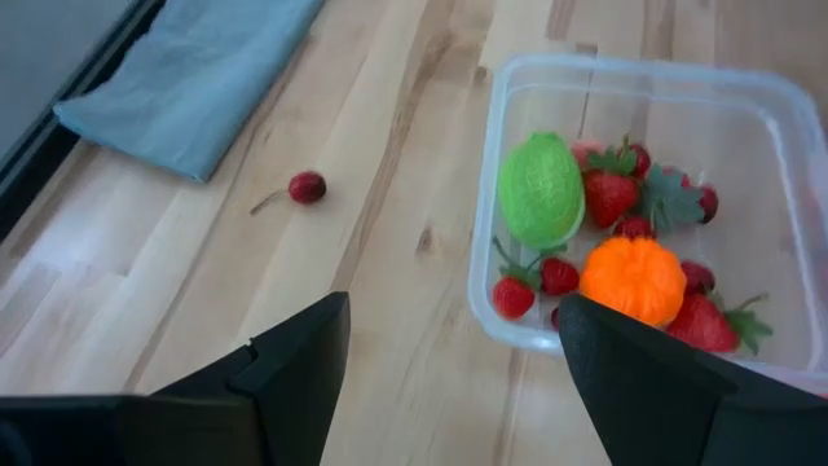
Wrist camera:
By how much should the gripper move forward to bring its tips level with the orange ball at (x=631, y=280), in centimeters?
Answer: About 10.0 centimeters, forward only.
how far to the green ball at (x=541, y=190) from the fingertips
Give it in centimeters.
Answer: 14.0 centimeters away.
Which direction, left or right, aligns the end effector with the orange ball at (x=631, y=280)?
Answer: Hmm, right.
